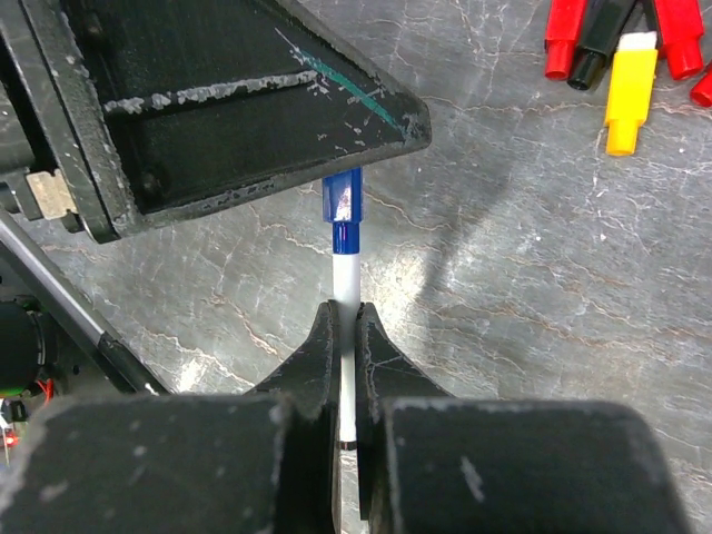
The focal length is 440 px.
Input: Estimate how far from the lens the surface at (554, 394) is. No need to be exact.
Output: 17 cm, roughly.
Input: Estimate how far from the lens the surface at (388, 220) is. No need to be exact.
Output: 20 cm, roughly.
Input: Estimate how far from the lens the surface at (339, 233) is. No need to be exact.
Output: 14 cm, roughly.
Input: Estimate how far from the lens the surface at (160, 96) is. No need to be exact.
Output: 9 cm, roughly.
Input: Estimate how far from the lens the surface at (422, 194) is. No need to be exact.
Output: 19 cm, roughly.
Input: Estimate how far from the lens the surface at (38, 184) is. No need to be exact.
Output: 8 cm, roughly.
